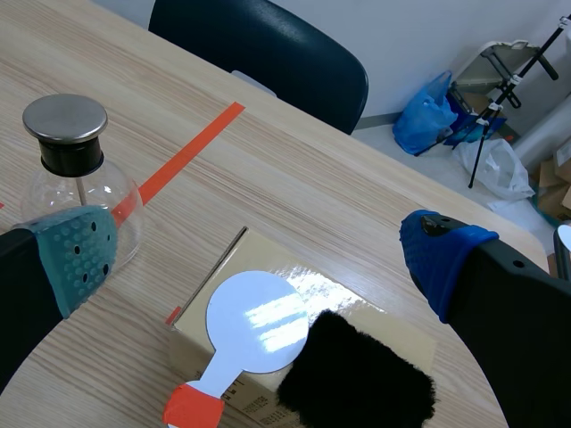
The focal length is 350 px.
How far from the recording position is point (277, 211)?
0.430 metres

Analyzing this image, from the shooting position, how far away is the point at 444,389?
35.7cm

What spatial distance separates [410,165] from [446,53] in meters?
0.531

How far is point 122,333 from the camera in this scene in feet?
1.008

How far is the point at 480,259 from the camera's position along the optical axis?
0.081 meters

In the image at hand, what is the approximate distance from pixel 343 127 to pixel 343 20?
2.702 ft

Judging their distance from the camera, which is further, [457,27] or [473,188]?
[473,188]

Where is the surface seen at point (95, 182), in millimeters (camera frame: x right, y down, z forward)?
(-148, -23, 264)

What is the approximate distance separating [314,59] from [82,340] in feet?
1.690

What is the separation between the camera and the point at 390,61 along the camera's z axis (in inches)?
57.74

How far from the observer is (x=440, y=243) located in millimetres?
94

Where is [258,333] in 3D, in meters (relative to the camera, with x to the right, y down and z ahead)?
(-0.021, 0.081, 0.230)

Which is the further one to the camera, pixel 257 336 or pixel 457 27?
pixel 457 27

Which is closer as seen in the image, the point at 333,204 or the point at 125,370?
the point at 125,370

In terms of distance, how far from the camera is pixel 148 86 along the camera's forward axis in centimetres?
50.0

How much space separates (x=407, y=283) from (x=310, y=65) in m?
0.386

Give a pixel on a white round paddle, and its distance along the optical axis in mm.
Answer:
(253, 335), 229 mm

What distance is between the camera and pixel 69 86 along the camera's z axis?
458mm
